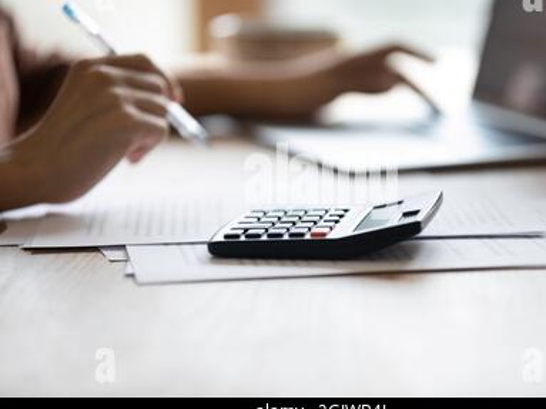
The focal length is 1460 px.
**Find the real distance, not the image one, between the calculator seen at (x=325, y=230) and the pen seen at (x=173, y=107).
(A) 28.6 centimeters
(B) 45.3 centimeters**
(A) 28.6 centimeters

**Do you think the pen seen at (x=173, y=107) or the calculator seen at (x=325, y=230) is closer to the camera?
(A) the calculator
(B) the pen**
(A) the calculator

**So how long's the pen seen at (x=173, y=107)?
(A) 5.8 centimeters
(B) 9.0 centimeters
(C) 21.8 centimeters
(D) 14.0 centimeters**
(D) 14.0 centimeters

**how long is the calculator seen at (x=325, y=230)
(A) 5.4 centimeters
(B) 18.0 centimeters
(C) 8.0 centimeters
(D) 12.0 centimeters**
(D) 12.0 centimeters

